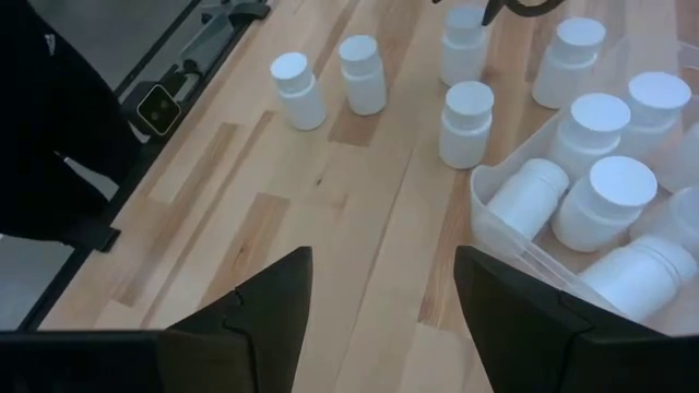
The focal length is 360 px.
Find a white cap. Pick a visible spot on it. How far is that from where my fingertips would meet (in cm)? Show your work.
Where the fingertips would meet: pixel (385, 259), depth ≈ 10.9 cm
White cap: pixel (292, 74), depth ≈ 32.0 cm
Ahead = object depth - fingertip depth = 32.0 - 10.9 = 21.1 cm
Right of the fingertips ≈ -6.4 cm
Down from the fingertips ≈ -13.1 cm
Total distance = sqrt(ahead^2 + right^2 + down^2) = sqrt(21.1^2 + (-6.4)^2 + (-13.1)^2) = 25.6 cm
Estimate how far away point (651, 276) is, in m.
0.212
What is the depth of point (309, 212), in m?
0.326
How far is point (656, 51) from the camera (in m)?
0.349
